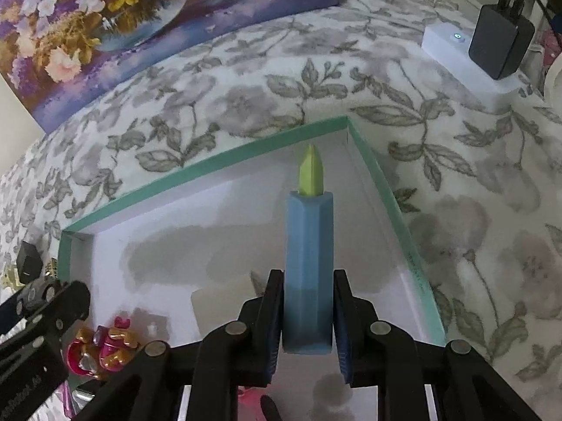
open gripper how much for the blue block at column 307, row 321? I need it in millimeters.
17 millimeters

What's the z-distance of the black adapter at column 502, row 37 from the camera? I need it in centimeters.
14.2 centimeters

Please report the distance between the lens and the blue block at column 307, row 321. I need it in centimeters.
9.0 centimeters

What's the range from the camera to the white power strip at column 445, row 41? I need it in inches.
8.2 inches

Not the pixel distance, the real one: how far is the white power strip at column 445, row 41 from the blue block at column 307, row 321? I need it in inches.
11.2 inches

